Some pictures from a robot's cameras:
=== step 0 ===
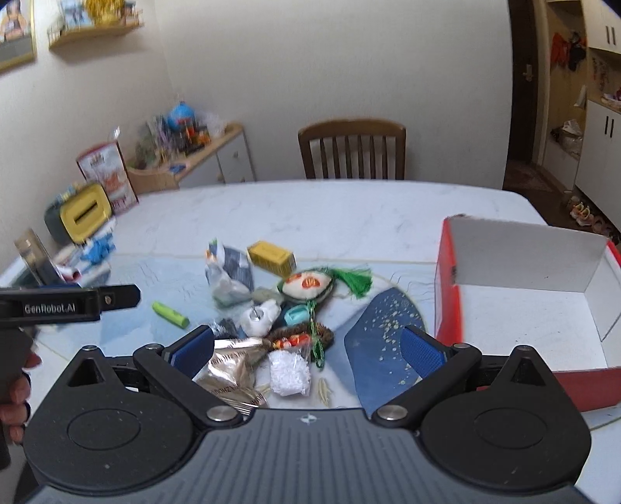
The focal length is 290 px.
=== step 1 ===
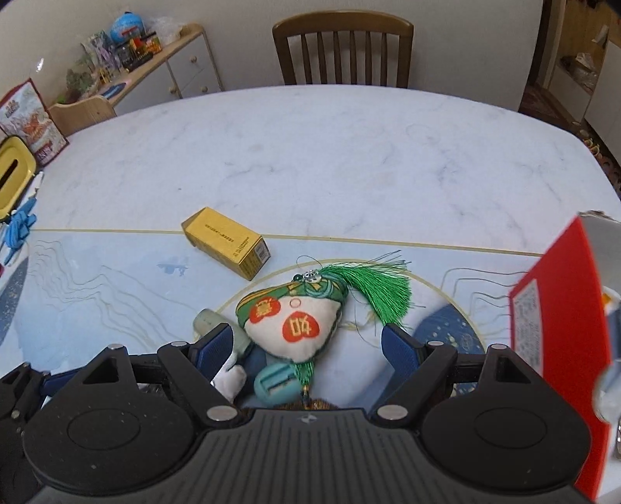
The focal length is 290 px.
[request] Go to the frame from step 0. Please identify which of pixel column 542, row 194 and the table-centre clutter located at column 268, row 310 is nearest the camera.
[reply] The table-centre clutter located at column 268, row 310.
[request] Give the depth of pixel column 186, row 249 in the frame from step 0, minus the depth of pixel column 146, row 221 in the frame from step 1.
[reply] 257 millimeters.
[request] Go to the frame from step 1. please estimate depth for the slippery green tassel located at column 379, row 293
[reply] ~215 millimeters.
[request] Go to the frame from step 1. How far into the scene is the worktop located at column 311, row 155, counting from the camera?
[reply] ~316 millimeters.
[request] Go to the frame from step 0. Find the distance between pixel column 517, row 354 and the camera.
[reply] ~72 millimeters.
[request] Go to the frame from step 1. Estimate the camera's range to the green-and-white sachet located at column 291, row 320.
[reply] ~176 millimeters.
